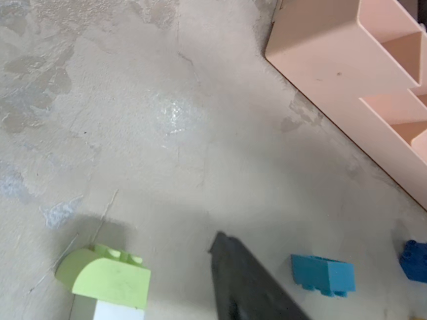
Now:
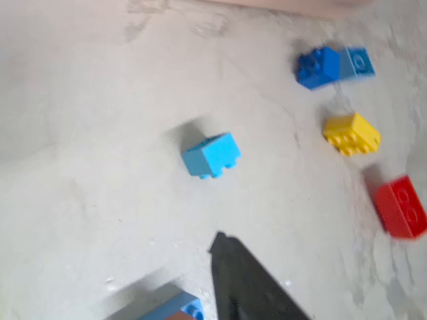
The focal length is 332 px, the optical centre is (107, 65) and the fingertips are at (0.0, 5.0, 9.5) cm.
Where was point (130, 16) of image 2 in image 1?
[290, 112]
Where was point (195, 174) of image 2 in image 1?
[299, 282]
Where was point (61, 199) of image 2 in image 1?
[195, 221]
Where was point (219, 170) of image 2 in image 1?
[334, 290]
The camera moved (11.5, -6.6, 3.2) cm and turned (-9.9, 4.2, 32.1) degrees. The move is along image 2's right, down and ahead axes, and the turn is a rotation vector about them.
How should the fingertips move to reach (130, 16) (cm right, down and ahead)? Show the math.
In image 1: (290, 112)
Lens distortion: small
Without the rotation = (290, 112) rotated by (9.9, -4.2, -32.1) degrees = (245, -39)
Shift in x = 245 - 130 = 115 px
Pixels from centre = 245 - 107 = 138 px
Depth = (focal length * move right - pixels from centre * move ahead) / shift = (332 * 11.5 - 138 * 3.2) / 115 = (3818 - 441.6) / 115 = 3376.4 / 115 = 29.4 cm
Right of the camera ~ 2.0 cm
Down from the camera ~ -4.1 cm
From the fingertips = (right, down, depth) - fingertips = (2.0, -4.1, 29.4) - (0.0, 5.0, 9.5) = (2.0, -9.1, 19.9) cm
Is that point where the fingertips would close? no
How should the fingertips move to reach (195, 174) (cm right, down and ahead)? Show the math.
In image 1: (299, 282)
Lens distortion: small
Without the rotation = (299, 282) rotated by (9.9, -4.2, -32.1) degrees = (319, 93)
Shift in x = 319 - 195 = 124 px
Pixels from centre = 319 - 107 = 212 px
Depth = (focal length * move right - pixels from centre * move ahead) / shift = (332 * 11.5 - 212 * 3.2) / 124 = (3818 - 678.4) / 124 = 3139.6 / 124 = 25.3 cm
Right of the camera ~ 6.7 cm
Down from the camera ~ 7.8 cm
From the fingertips = (right, down, depth) - fingertips = (6.7, 7.8, 25.3) - (0.0, 5.0, 9.5) = (6.7, 2.8, 15.8) cm
Is that point where the fingertips would close? no
